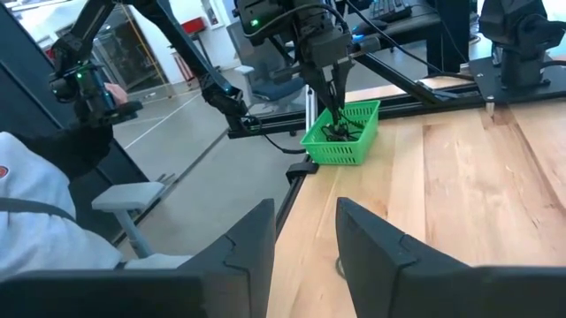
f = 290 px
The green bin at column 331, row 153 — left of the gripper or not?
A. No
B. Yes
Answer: A
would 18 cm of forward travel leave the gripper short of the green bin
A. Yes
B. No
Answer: A
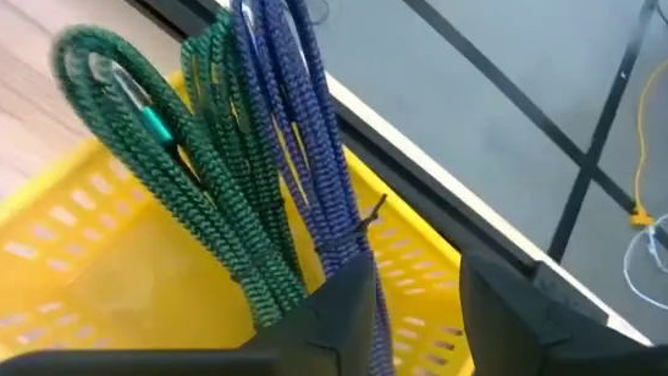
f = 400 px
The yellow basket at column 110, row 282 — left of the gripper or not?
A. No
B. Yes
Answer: B
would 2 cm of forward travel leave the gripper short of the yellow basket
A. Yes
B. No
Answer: A
